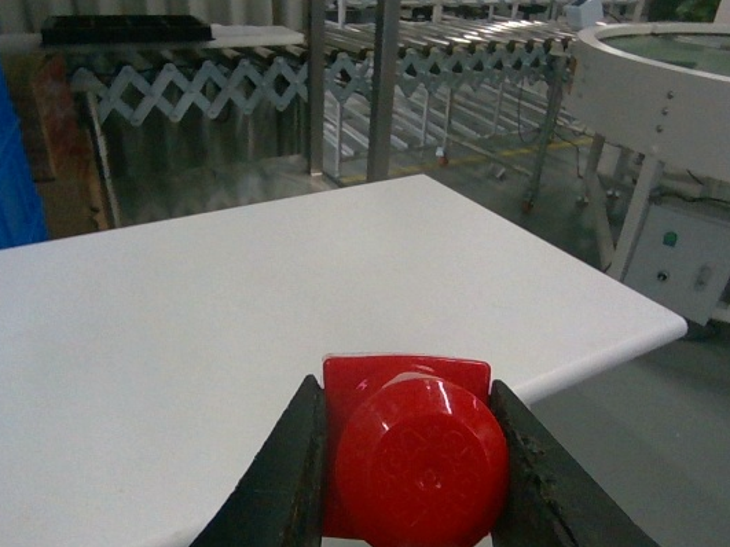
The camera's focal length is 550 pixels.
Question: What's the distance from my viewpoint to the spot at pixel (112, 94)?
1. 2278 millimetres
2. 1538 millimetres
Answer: 2

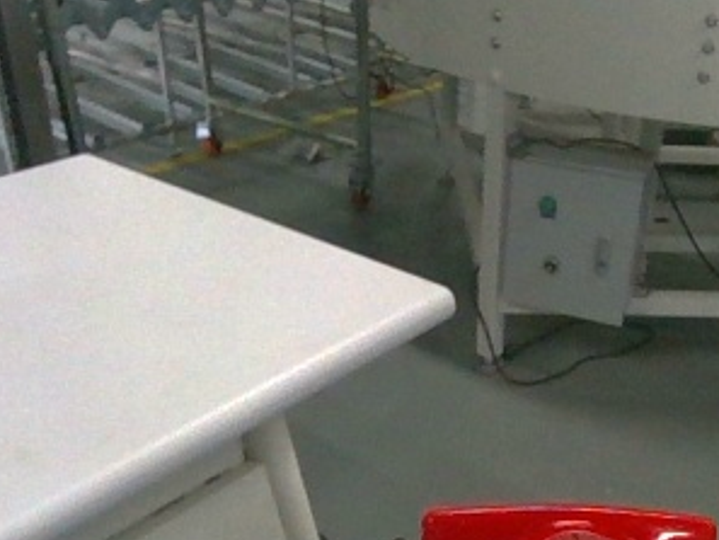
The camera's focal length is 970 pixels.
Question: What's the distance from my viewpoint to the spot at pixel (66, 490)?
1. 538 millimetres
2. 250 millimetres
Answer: 1

